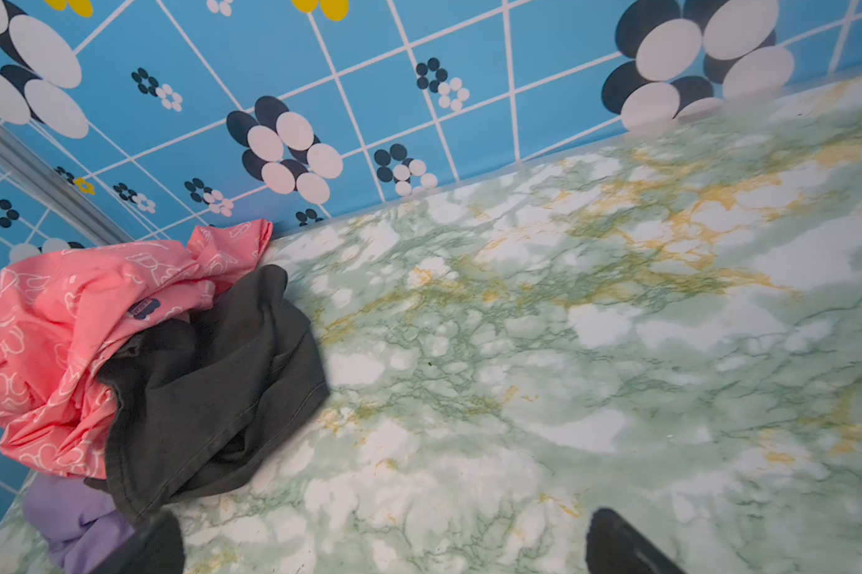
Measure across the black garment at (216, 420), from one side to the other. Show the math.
Real span ≈ 20.8 cm
Edges: (163, 322), (249, 479)
Span in the image = √((249 − 163)² + (479 − 322)²) = 179 px
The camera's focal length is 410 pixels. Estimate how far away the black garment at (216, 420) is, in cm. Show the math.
Depth = focal length × real span ÷ span in the image = 410 × 20.8 ÷ 179 = 47.6 cm
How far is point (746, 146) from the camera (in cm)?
37.6
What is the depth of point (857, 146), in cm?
32.9
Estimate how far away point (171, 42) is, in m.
0.531
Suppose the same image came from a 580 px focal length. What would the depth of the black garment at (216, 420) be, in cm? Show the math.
Depth = focal length × real span ÷ span in the image = 580 × 20.8 ÷ 179 = 67.4 cm
